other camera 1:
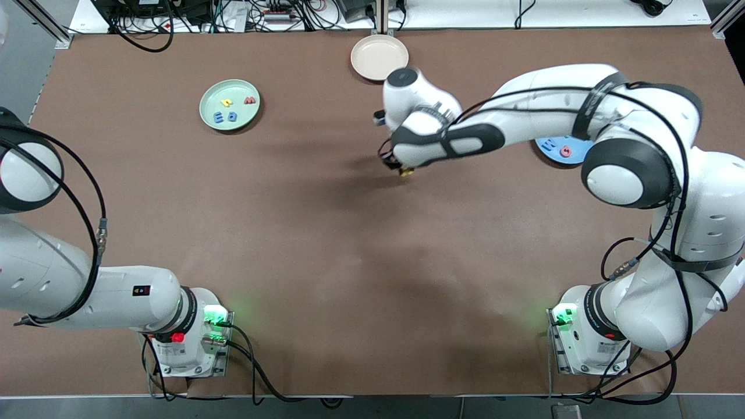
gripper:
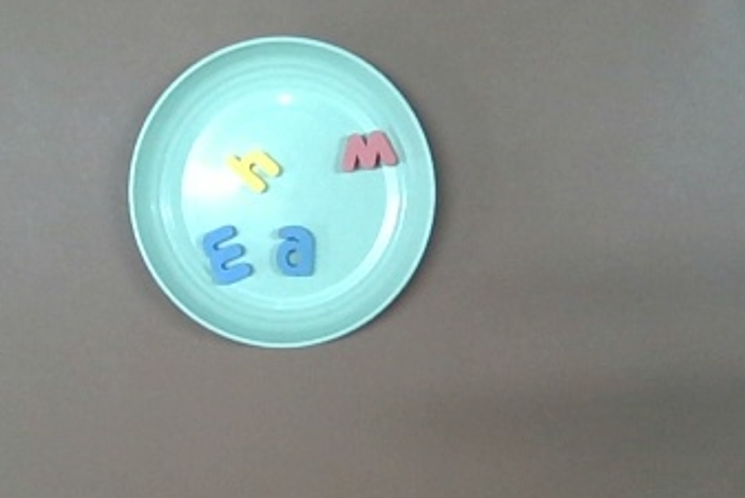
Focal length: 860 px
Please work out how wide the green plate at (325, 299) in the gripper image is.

roughly 20.1 centimetres

